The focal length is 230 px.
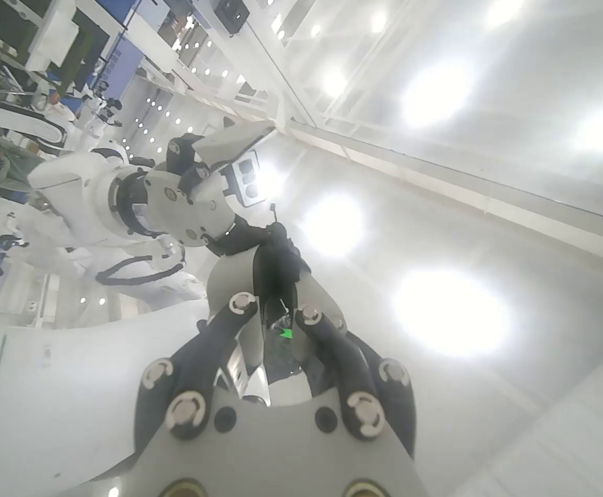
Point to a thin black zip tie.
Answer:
[273, 213]

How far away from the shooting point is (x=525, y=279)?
341.6 cm

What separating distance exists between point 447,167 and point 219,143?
4492 millimetres

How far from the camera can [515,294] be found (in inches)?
135.83

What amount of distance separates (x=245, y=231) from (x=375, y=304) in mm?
4435

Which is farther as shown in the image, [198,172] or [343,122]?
[343,122]

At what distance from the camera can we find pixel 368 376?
0.072 metres

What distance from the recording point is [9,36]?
1304 mm

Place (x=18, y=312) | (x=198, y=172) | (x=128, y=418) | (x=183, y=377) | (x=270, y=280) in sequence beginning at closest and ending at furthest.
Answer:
(x=183, y=377) < (x=270, y=280) < (x=198, y=172) < (x=128, y=418) < (x=18, y=312)

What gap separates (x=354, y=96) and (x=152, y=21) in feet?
13.678

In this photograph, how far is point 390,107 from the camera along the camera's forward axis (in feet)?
15.664

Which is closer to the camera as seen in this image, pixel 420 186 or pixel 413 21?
pixel 420 186

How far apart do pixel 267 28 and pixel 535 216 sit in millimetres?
5312

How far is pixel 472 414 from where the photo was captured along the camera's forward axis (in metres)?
3.447

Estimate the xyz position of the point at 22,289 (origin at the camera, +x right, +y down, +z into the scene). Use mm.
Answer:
(-4508, 659, 3319)

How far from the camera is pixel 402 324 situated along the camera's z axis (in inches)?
159.21

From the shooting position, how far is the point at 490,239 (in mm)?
3689

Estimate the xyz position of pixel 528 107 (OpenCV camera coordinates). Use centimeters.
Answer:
(302.8, -190.0, 350.7)
